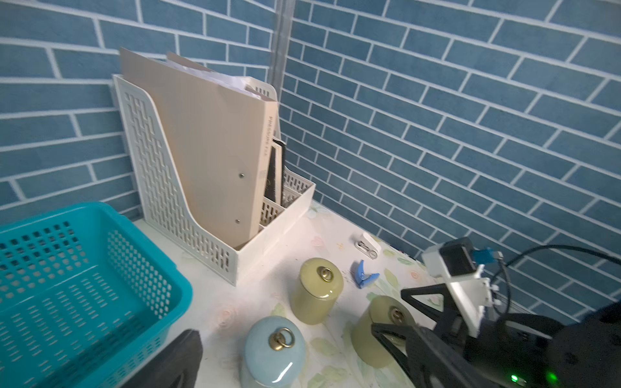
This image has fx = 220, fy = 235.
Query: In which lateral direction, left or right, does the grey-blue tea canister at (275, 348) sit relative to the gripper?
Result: left
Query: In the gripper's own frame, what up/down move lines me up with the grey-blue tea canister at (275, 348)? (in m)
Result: 0.179 meters down
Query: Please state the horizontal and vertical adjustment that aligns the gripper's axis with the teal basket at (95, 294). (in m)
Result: 0.337 meters to the left and 0.187 meters down
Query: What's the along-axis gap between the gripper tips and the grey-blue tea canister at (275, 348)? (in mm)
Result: ~104 millimeters
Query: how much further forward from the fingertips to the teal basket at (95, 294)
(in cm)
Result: ~19.3 centimeters
